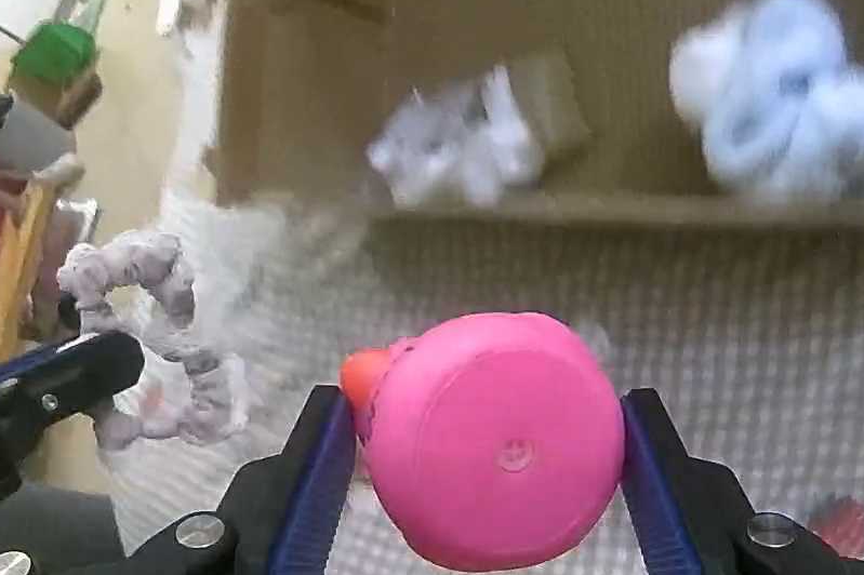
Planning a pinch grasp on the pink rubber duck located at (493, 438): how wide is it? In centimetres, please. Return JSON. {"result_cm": 4.1}
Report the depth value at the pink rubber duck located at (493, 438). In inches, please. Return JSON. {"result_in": 3.8}
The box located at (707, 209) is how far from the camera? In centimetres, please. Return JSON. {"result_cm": 16.3}
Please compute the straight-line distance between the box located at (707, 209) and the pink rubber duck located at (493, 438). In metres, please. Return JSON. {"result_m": 0.095}
